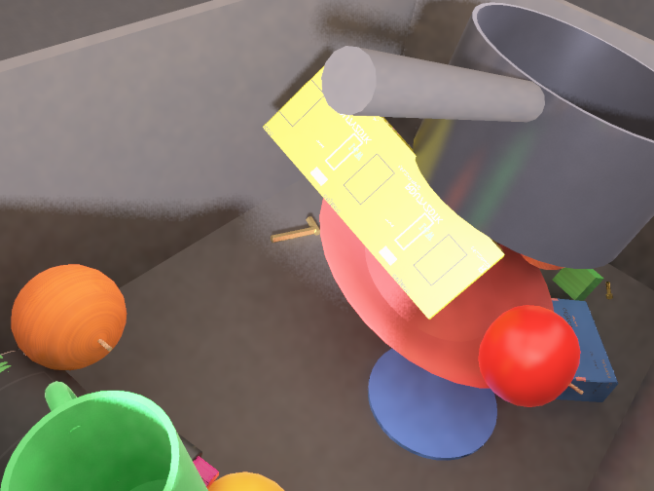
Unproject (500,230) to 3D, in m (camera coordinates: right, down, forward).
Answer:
(0.105, -0.009, 0.376)

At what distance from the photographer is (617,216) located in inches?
14.15

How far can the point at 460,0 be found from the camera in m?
0.614

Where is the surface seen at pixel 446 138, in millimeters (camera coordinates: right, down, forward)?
(74, -66, 386)

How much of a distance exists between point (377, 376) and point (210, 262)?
0.181m

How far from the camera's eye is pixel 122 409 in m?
0.282

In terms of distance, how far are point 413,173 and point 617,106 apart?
6.75 inches

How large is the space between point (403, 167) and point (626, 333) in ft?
1.007

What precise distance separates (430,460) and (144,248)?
0.282 metres

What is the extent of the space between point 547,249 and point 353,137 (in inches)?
5.92

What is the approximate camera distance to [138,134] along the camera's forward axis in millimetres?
446

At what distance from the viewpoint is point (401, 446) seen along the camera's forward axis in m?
0.460

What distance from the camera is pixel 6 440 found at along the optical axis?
336 millimetres

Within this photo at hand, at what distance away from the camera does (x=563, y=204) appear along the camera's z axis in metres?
0.353

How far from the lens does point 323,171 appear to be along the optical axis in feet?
1.440

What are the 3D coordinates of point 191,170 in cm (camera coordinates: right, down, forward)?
(-11.0, -6.0, 51.4)

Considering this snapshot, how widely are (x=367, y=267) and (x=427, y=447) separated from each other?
0.142m

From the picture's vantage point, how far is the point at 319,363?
50.2cm
